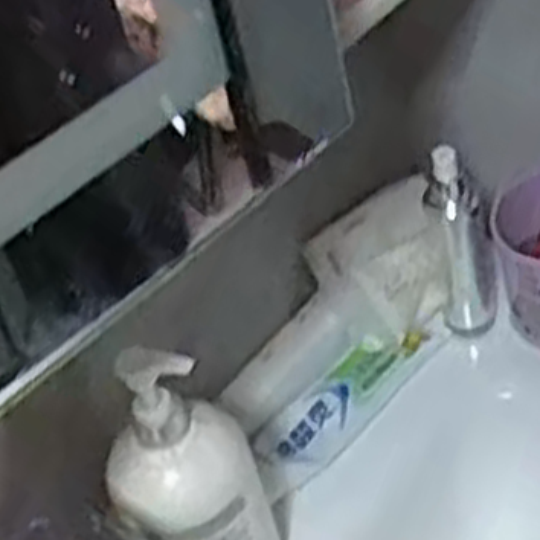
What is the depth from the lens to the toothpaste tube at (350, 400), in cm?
80.6
